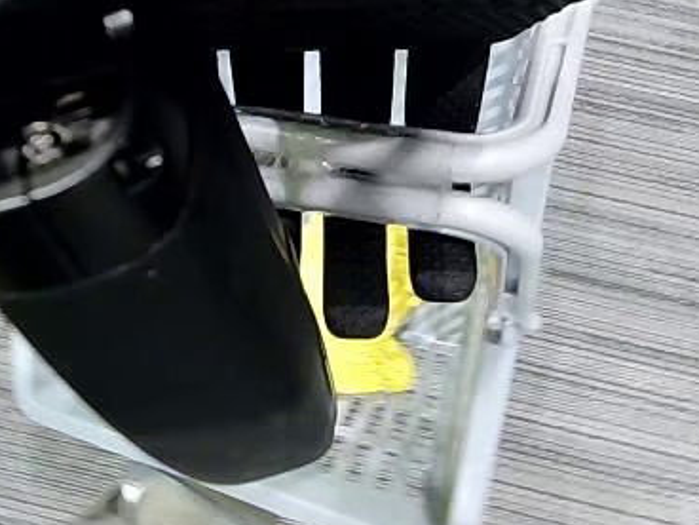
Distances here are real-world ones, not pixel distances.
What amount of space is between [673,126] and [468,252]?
70.1cm

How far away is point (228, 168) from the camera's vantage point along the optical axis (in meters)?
0.06

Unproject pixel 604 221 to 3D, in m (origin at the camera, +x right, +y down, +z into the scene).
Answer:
(0.290, -0.049, 0.672)

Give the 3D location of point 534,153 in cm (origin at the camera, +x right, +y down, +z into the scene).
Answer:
(3.6, -2.2, 11.5)

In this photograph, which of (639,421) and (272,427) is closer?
(272,427)

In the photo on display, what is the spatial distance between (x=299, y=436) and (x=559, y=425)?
59.9cm

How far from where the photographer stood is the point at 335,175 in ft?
0.33

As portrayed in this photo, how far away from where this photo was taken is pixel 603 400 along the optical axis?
25.03 inches

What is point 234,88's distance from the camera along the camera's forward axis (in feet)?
0.34

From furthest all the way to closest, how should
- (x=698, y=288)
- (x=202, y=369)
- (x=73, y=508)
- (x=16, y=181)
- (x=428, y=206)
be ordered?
(x=698, y=288) > (x=73, y=508) > (x=428, y=206) > (x=202, y=369) > (x=16, y=181)

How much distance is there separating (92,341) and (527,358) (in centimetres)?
62.0

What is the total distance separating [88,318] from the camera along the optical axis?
2.44 inches

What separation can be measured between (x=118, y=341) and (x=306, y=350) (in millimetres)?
28

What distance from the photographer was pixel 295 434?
0.295 feet

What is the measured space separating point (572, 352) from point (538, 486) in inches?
5.60

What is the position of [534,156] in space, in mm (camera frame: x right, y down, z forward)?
(37, -21, 115)

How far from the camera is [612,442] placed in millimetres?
629

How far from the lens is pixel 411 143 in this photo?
0.10 metres

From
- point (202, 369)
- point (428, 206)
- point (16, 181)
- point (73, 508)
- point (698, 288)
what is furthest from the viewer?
point (698, 288)

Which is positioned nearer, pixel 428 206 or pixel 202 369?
pixel 202 369

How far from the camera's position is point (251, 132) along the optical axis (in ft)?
0.33

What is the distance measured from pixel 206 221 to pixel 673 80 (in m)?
0.80

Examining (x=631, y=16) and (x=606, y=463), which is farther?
(x=631, y=16)
